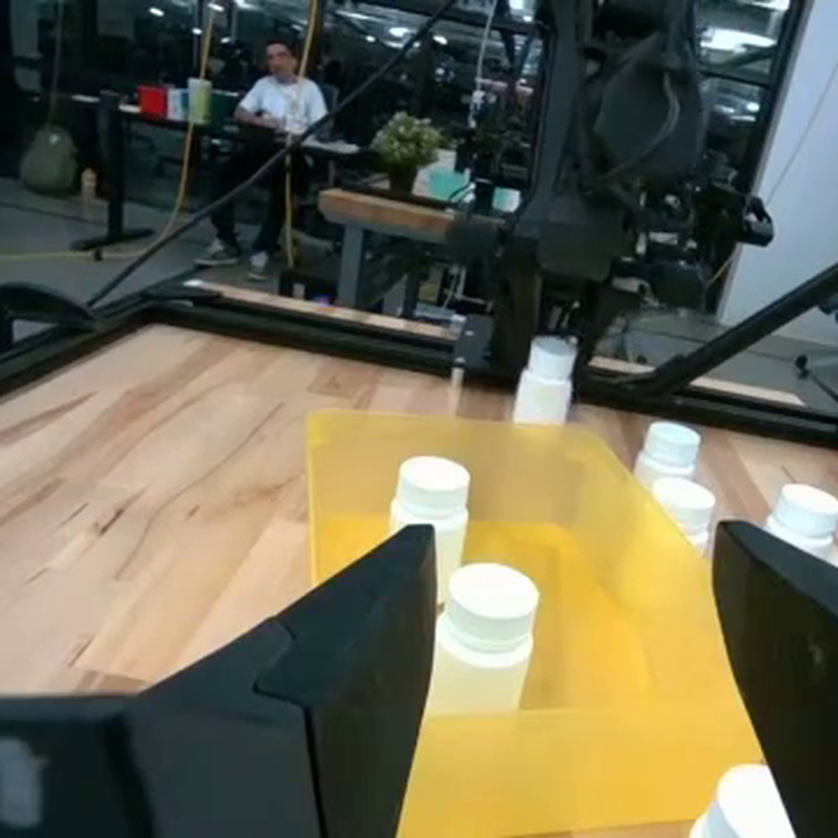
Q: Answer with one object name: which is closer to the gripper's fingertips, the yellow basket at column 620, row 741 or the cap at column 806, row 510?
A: the yellow basket
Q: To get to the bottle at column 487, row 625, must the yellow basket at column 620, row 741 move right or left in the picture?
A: left
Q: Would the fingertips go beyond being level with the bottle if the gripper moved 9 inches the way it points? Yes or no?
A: yes
